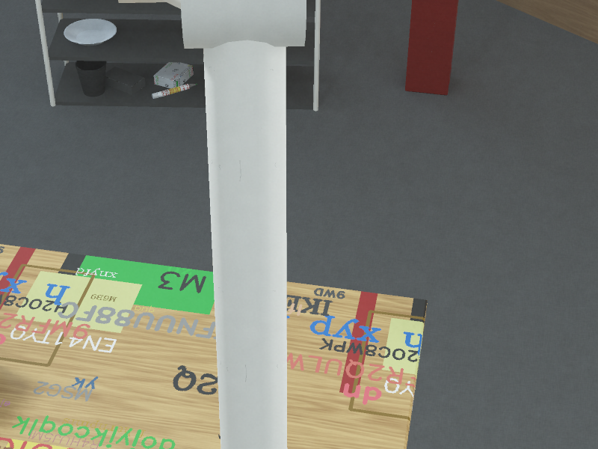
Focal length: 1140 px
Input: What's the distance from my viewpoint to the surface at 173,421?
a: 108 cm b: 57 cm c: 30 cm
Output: a: 108 cm
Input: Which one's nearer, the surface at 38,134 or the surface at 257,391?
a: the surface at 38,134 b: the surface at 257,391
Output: b: the surface at 257,391
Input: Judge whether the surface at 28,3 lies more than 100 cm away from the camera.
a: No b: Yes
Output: b: Yes
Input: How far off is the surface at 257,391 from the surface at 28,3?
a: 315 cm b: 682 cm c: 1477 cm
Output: a: 315 cm
